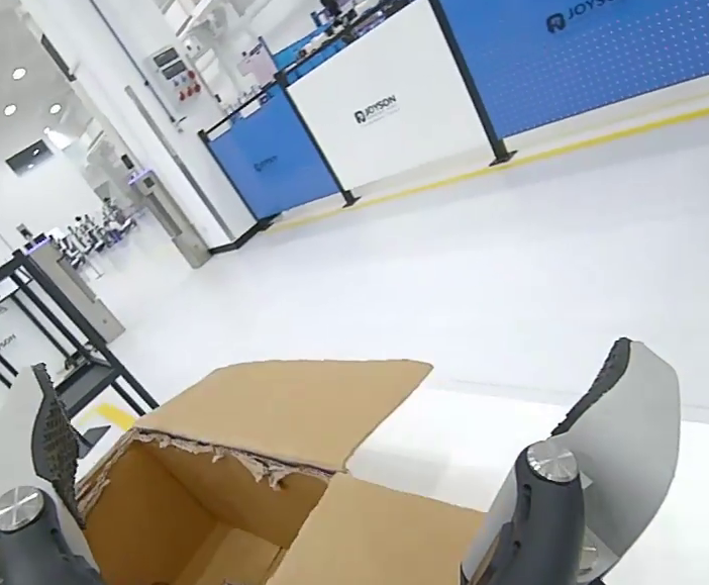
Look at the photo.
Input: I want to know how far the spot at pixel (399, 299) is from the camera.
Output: 2.24 meters
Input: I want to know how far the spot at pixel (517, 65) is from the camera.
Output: 2.66 meters
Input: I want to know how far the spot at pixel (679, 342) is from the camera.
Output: 1.26 meters
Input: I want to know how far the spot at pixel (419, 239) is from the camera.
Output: 2.66 meters
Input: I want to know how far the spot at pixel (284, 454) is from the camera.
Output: 0.31 meters
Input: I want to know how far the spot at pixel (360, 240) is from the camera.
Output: 3.16 meters
